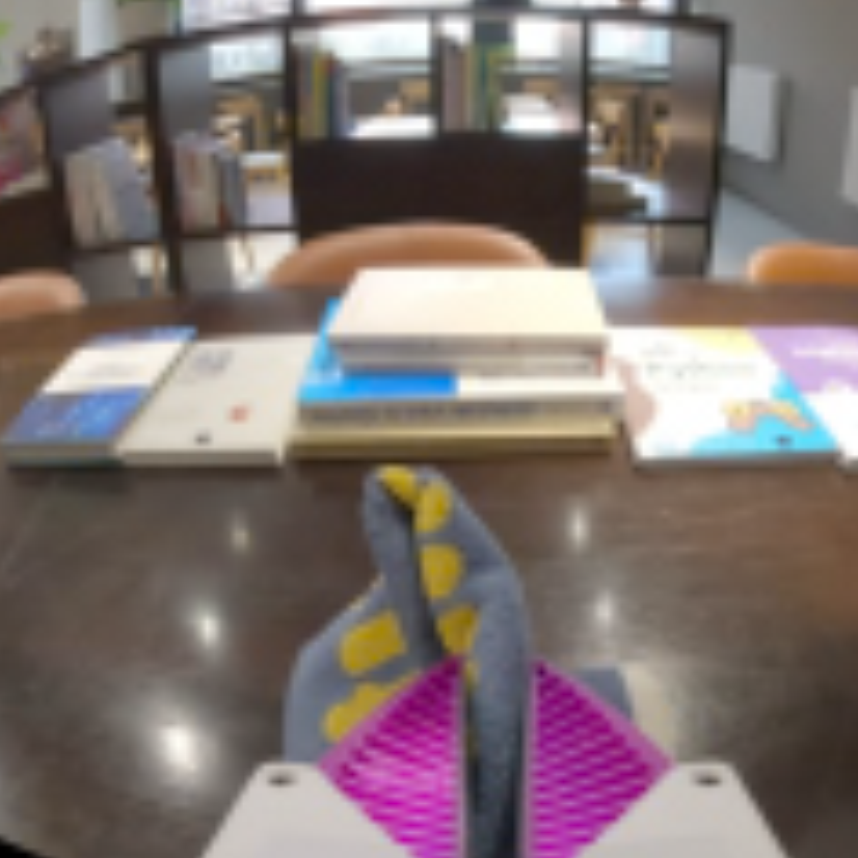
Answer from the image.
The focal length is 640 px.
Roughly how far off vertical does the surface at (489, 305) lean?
Roughly 88 degrees
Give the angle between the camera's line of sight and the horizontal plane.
Roughly 34 degrees
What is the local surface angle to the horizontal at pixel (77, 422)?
Roughly 1 degree
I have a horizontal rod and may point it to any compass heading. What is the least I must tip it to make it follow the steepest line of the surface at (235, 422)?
Roughly 0 degrees
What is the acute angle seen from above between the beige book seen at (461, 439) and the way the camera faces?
Roughly 87 degrees
